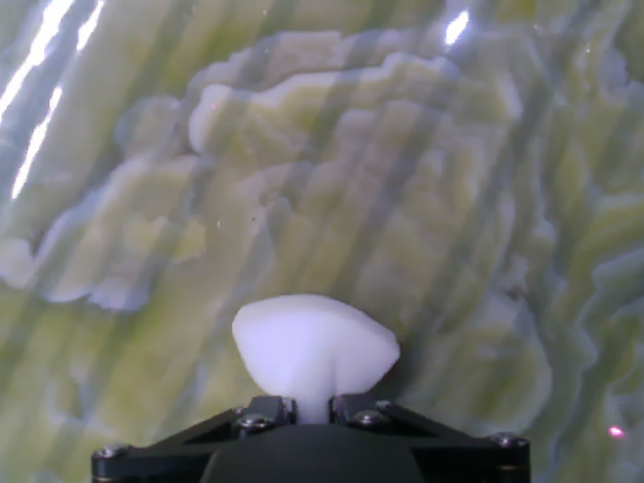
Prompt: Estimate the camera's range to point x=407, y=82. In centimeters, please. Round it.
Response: That's 27 cm.

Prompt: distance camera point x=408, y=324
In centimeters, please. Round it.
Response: Close to 27 cm.

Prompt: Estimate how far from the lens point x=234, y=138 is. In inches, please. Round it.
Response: Roughly 11 in from the viewpoint.

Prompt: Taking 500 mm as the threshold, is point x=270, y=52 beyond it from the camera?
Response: no

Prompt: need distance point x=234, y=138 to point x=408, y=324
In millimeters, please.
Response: About 114 mm apart.

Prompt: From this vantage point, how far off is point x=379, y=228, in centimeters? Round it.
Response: 27 cm from the camera.

